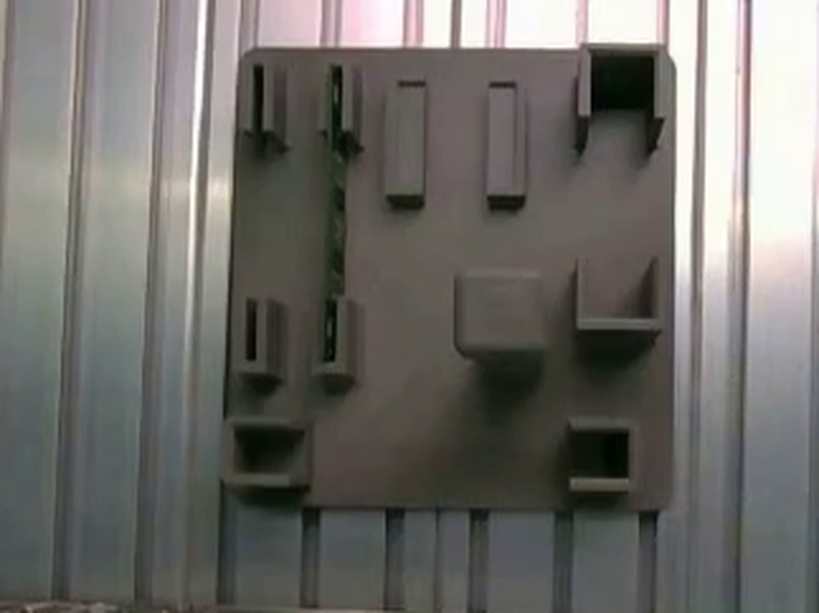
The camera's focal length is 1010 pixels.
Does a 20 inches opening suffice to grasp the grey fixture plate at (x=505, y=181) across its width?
Yes.
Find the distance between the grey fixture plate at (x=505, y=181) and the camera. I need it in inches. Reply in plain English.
Maybe 18.1 inches.
